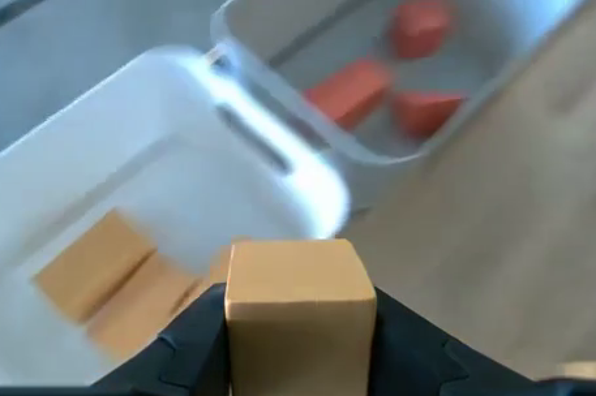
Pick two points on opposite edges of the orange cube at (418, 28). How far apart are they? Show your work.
True size ≈ 4.0 cm
Edge pixels: (391, 28), (449, 28)
Apparent size = 449 - 391 = 58 px
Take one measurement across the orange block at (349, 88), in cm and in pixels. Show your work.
True size ≈ 3.5 cm
Edge pixels: (339, 72), (367, 116)
Apparent size = √((367 - 339)² + (116 - 72)²) = 52 px
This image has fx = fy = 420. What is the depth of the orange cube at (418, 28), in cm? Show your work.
Depth = focal length × true size / apparent size = 420 × 4.0 / 58 = 29.0 cm
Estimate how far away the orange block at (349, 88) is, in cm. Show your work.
Depth = focal length × true size / apparent size = 420 × 3.5 / 52 = 28.3 cm
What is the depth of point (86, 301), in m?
0.228
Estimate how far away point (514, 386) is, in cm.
6.1
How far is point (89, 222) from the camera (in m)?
0.268
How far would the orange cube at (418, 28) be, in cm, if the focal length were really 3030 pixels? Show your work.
Depth = focal length × true size / apparent size = 3030 × 4.0 / 58 = 209.0 cm
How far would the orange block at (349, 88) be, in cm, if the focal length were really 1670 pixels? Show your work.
Depth = focal length × true size / apparent size = 1670 × 3.5 / 52 = 112.4 cm
